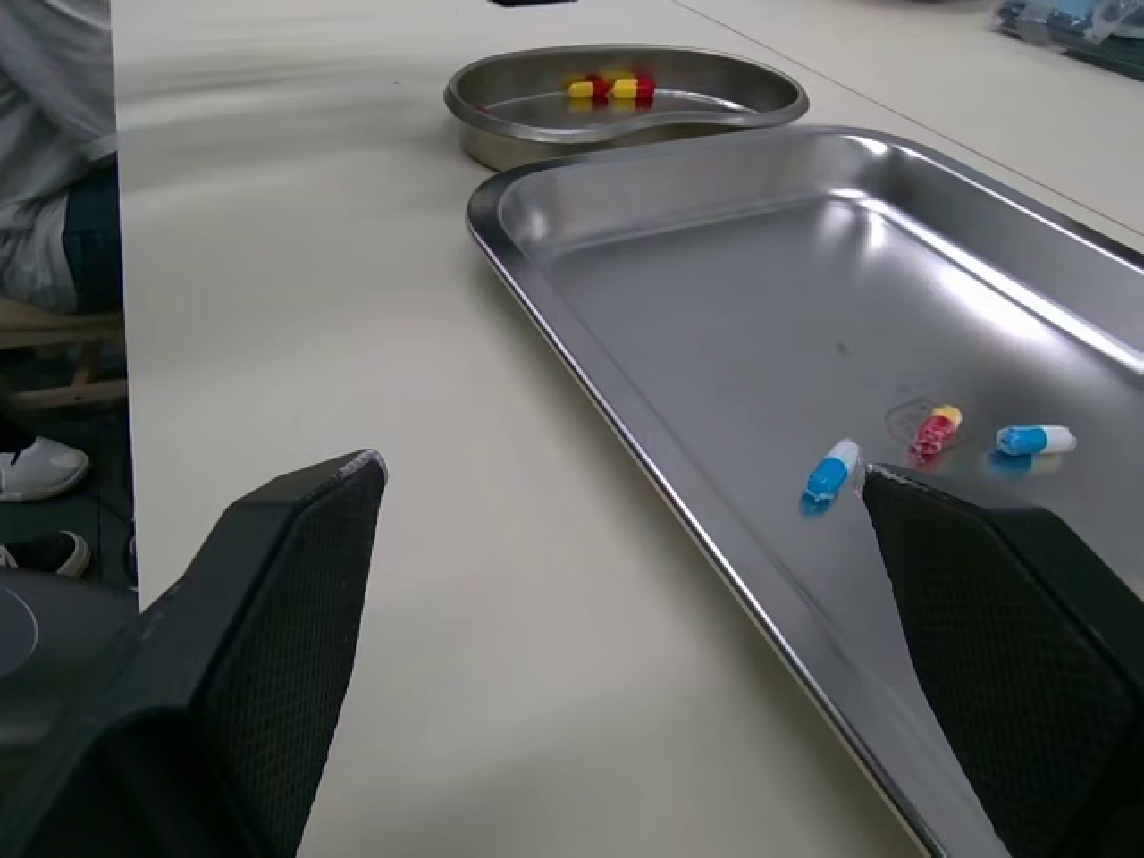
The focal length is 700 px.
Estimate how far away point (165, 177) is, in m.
0.298
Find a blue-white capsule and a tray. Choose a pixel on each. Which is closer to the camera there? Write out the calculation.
Blue-white capsule: pixel (1014, 438), depth ≈ 19.2 cm
Tray: pixel (522, 99), depth ≈ 37.0 cm
Depths: 19.2 < 37.0
Answer: blue-white capsule
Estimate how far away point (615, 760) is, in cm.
13.1
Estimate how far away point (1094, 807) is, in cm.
5.9
